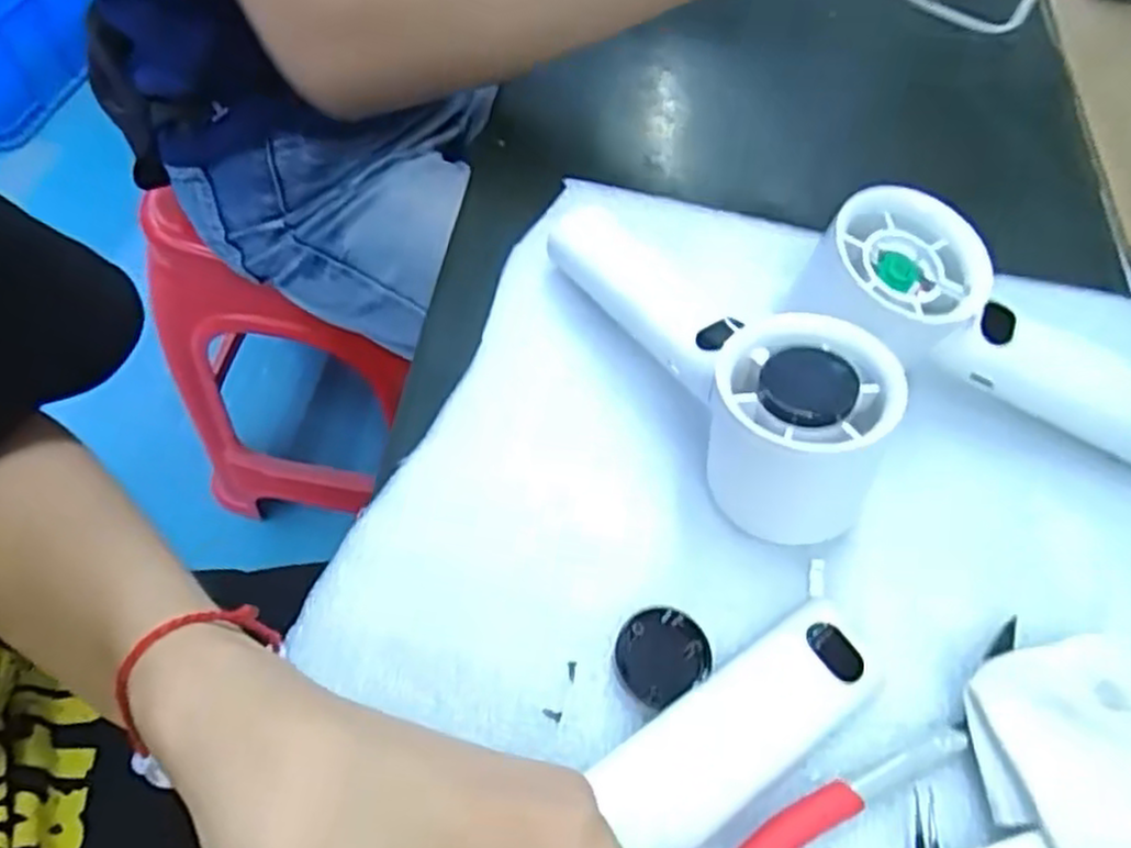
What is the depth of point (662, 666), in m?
0.250
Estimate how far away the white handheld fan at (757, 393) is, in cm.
29.3
